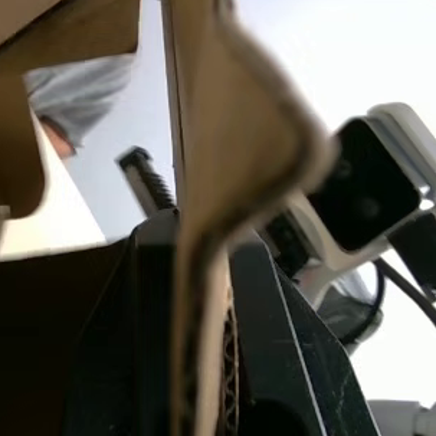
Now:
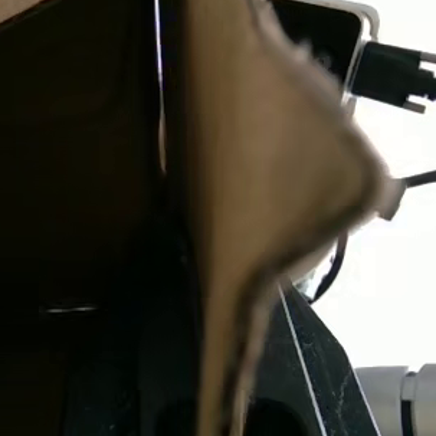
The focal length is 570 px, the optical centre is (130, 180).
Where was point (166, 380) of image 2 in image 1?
on the gripper
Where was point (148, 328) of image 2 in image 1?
on the gripper
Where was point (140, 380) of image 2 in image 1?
on the gripper
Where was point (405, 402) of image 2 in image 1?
out of view
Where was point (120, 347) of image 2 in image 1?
on the gripper
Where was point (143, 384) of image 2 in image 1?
on the gripper
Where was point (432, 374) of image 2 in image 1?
out of view
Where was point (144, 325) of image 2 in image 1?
on the gripper
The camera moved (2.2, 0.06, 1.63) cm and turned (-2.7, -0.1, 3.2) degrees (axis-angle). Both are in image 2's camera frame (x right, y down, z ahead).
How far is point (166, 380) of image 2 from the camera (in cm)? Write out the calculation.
Same point in image 1: it moves with the camera, so can't triangulate
Estimated depth ≈ 6.2 cm
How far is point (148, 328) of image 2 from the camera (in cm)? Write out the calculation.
Same point in image 1: it moves with the camera, so can't triangulate
Estimated depth ≈ 6.7 cm
